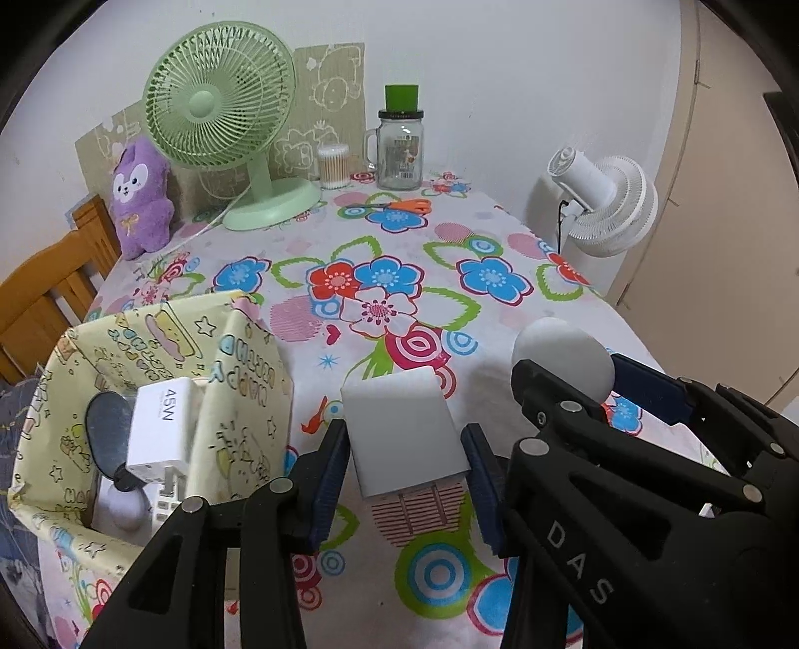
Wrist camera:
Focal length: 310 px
1. If something struck the pale yellow cartoon-print fabric box at column 203, row 334 on its left as seen in the photo, would the pale yellow cartoon-print fabric box at column 203, row 334 move toward the middle or the edge of the frame?
the middle
2. With only the camera's flash lighting them and equally reflective surfaces, which should I tell someone will look dimmer, the white rectangular block at column 403, row 436 or the green lid?
the green lid
3. Should someone behind the camera, looking the same way, grab the pale yellow cartoon-print fabric box at column 203, row 334 with their left or right hand to avoid reaching across their body?
left
